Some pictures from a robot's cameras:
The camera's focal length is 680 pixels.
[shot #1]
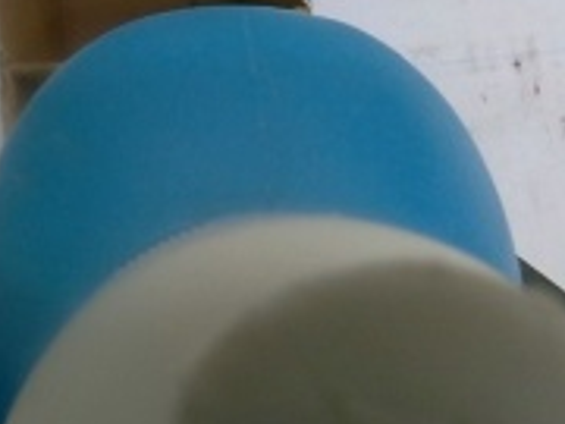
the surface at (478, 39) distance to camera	396 millimetres.
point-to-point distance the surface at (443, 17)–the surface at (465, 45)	19 millimetres.
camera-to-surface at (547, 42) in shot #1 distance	402 millimetres.
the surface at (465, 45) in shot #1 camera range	395 millimetres.
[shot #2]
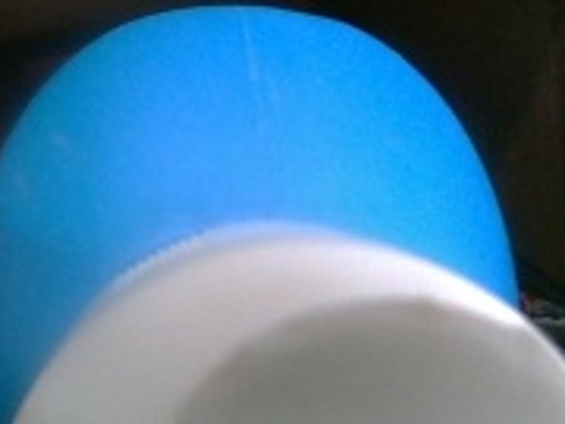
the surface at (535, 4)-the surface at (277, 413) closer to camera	The surface at (277, 413).
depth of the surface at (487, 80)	100 millimetres.
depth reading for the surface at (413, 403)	58 millimetres.
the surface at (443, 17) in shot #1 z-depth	393 millimetres.
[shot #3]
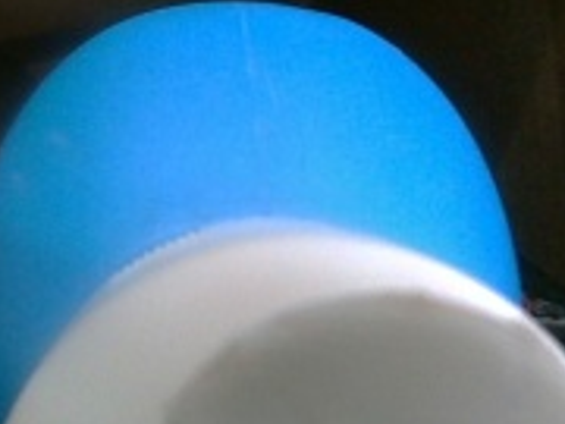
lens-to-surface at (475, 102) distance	101 millimetres.
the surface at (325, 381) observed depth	58 millimetres.
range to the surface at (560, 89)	86 millimetres.
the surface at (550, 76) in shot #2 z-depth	89 millimetres.
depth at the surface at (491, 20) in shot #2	96 millimetres.
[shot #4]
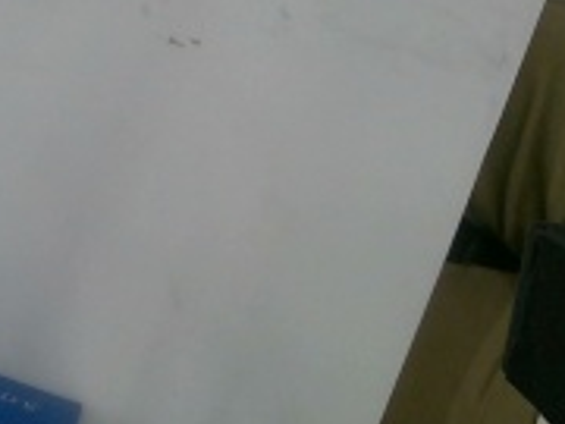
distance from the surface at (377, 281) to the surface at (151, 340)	114 millimetres.
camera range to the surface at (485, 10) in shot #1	396 millimetres.
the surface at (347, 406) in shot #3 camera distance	59 millimetres.
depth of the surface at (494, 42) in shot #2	97 millimetres.
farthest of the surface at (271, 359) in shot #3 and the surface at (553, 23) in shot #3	The surface at (553, 23) in shot #3.
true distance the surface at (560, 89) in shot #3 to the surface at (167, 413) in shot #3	59 millimetres.
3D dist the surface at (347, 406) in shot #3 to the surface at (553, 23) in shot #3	51 millimetres.
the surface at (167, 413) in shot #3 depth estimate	55 millimetres.
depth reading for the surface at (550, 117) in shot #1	403 millimetres.
